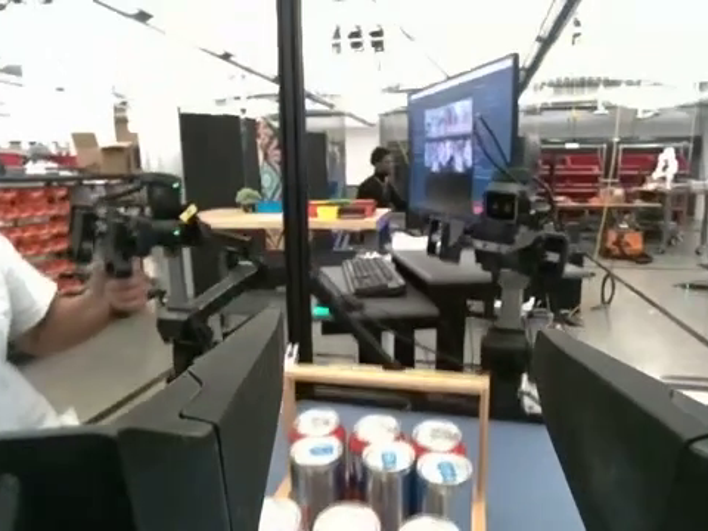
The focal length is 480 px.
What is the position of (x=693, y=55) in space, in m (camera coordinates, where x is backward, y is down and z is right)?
(-4.913, -2.278, 3.679)

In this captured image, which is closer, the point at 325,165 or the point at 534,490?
the point at 534,490

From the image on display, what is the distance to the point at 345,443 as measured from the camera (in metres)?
0.540

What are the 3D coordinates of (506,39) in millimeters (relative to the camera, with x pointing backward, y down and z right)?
(-5058, -2448, 1653)

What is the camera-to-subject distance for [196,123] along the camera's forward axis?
4948mm

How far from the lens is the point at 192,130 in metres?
4.957

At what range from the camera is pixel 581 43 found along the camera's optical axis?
510.5cm

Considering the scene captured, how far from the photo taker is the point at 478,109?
1.563m

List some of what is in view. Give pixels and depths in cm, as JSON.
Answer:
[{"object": "cans", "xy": [376, 465], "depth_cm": 45.8}]

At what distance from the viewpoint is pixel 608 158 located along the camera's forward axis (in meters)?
5.285

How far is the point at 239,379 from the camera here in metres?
0.074

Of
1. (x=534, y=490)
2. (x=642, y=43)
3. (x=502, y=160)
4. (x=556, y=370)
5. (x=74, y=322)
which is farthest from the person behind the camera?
(x=642, y=43)

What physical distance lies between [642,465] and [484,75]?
64.64 inches

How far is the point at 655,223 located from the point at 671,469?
6.291 metres

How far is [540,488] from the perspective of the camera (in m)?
0.651

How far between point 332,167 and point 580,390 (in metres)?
5.407

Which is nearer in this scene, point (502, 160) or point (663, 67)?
point (502, 160)

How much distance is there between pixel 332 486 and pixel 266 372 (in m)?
0.426
